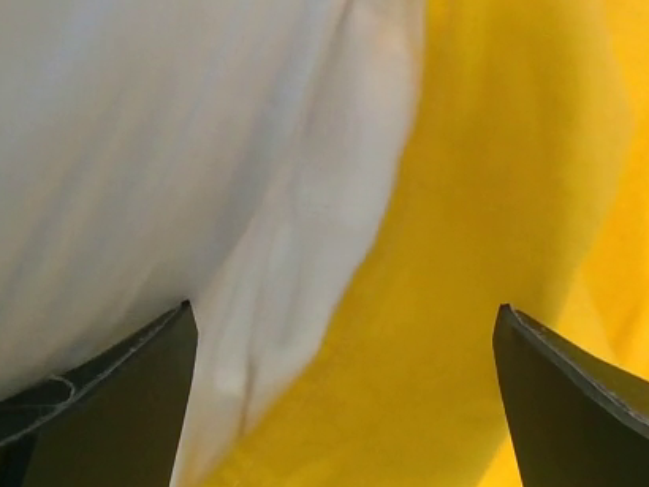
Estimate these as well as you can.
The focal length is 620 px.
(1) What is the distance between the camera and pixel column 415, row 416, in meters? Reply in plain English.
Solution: Pixel column 415, row 416 is at a depth of 0.184 m.
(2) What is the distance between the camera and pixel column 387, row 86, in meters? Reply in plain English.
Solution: Pixel column 387, row 86 is at a depth of 0.176 m.
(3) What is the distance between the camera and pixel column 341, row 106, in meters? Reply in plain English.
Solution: Pixel column 341, row 106 is at a depth of 0.171 m.
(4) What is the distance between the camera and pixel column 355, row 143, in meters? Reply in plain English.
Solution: Pixel column 355, row 143 is at a depth of 0.175 m.
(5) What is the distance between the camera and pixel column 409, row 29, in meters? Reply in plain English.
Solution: Pixel column 409, row 29 is at a depth of 0.178 m.
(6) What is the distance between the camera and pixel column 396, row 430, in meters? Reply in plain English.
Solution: Pixel column 396, row 430 is at a depth of 0.184 m.
